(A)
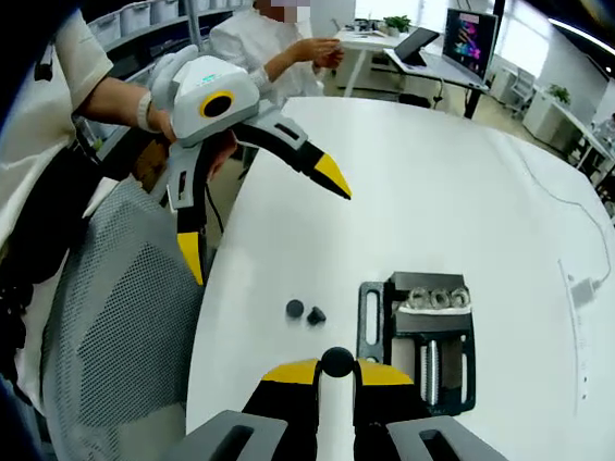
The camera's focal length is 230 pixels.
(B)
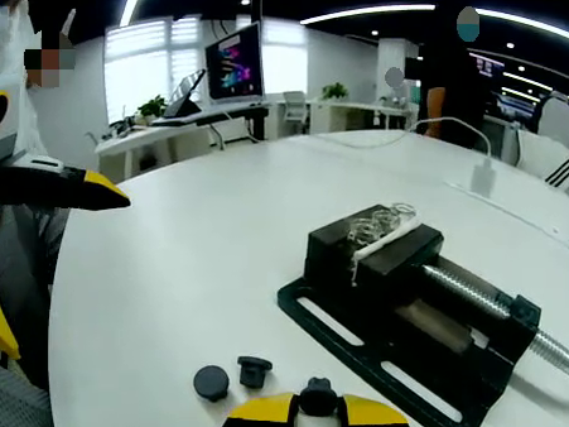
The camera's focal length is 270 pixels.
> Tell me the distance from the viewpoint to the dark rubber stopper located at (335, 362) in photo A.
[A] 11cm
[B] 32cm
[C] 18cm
A
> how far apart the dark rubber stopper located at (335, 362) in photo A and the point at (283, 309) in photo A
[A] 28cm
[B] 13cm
B
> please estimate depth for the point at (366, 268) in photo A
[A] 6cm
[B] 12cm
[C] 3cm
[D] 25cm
D
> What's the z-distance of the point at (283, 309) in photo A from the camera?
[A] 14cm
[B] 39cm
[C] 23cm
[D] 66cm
C
